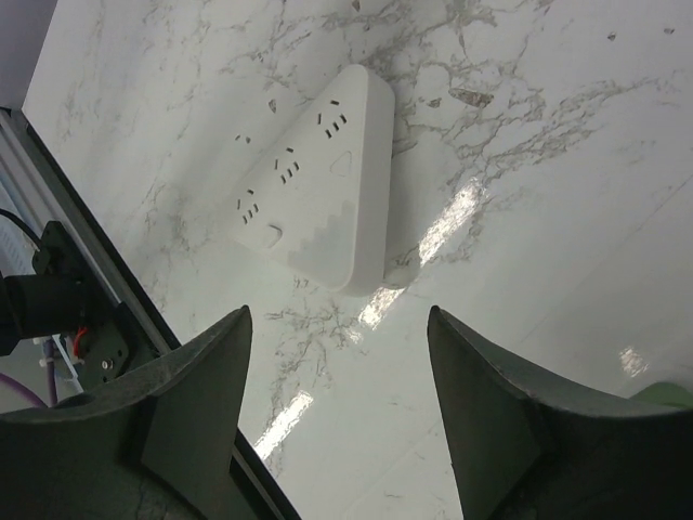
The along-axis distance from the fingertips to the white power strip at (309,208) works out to 107 millimeters.
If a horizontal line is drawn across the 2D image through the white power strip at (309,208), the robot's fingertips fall below it.
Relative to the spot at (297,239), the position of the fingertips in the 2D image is lower.
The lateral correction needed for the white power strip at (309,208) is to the left.
